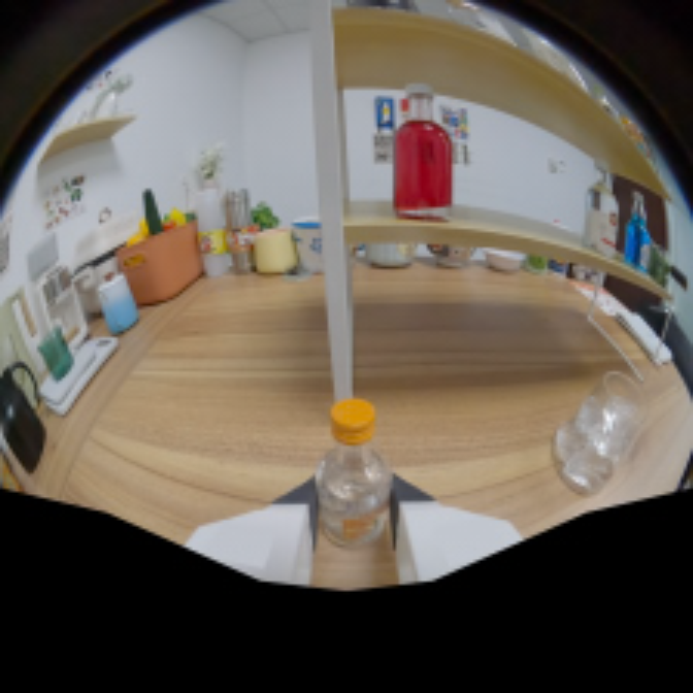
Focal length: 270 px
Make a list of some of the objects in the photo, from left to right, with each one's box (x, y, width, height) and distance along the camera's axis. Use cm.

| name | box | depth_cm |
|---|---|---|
| orange storage basket | [118, 223, 86, 83] | 43.9 |
| blue and white cup | [291, 217, 34, 55] | 47.9 |
| red liquid bottle | [393, 84, 59, 136] | 11.9 |
| white bowl | [483, 248, 43, 24] | 52.3 |

